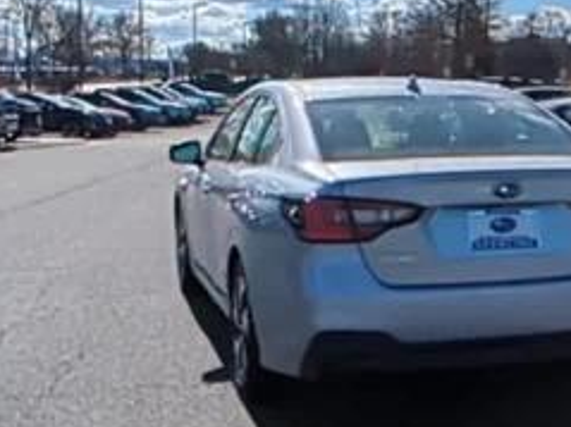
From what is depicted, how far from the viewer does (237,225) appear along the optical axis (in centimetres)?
615

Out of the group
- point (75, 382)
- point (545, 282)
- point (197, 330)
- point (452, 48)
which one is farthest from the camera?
point (452, 48)

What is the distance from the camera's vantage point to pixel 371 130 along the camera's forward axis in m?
5.83

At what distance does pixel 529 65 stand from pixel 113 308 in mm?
65456

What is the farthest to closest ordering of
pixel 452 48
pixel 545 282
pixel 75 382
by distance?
1. pixel 452 48
2. pixel 75 382
3. pixel 545 282

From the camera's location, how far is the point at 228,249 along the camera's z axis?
644 centimetres

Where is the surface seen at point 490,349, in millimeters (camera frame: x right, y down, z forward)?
(842, 561, 5062)

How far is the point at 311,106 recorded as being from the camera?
618cm

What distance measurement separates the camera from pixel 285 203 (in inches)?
210

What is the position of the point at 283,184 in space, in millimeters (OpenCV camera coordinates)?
(-8, -126, 5498)

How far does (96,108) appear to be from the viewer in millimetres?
47087

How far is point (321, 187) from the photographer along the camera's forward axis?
16.8ft

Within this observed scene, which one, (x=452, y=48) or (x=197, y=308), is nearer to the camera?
(x=197, y=308)

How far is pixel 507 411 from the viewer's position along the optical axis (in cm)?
582

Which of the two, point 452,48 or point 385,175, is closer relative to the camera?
point 385,175

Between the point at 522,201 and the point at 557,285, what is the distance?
38 centimetres

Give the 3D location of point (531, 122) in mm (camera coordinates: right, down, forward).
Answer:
(1205, -446, 6015)

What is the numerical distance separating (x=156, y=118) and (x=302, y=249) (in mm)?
50690

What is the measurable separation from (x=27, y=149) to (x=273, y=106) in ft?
93.2

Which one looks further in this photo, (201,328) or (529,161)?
(201,328)

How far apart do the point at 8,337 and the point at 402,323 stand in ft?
11.7

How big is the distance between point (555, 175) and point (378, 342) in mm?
1031

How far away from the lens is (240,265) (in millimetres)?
6058
